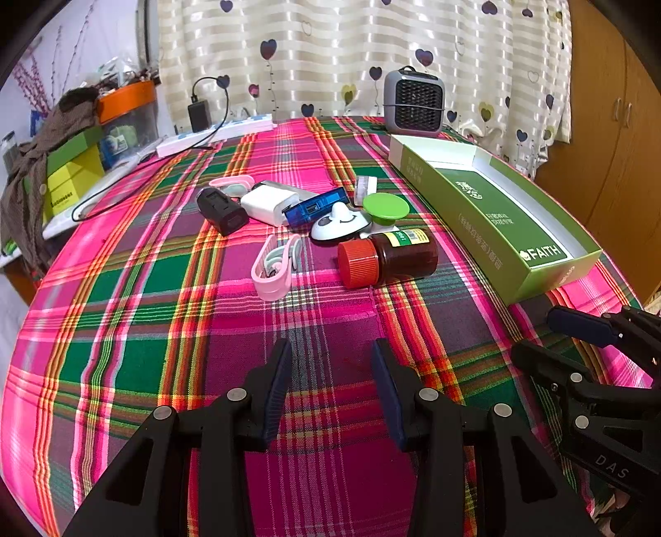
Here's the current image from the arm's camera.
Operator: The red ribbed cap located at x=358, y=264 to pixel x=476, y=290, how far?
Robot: Somewhere around 8.9 cm.
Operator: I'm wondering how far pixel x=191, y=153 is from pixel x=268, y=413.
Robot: Estimated: 47.3 cm.
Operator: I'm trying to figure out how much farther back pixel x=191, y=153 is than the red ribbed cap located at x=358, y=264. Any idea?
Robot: Just about 24.0 cm.
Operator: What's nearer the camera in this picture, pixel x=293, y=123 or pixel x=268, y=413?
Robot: Pixel x=268, y=413, it seems.
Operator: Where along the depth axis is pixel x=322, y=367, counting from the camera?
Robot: Estimated at 12.2 cm.
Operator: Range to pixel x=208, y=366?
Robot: I'd estimate 12.0 cm.
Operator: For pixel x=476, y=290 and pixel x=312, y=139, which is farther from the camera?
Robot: It's pixel x=312, y=139.
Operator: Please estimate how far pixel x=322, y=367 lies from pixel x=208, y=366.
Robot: About 6.1 cm.
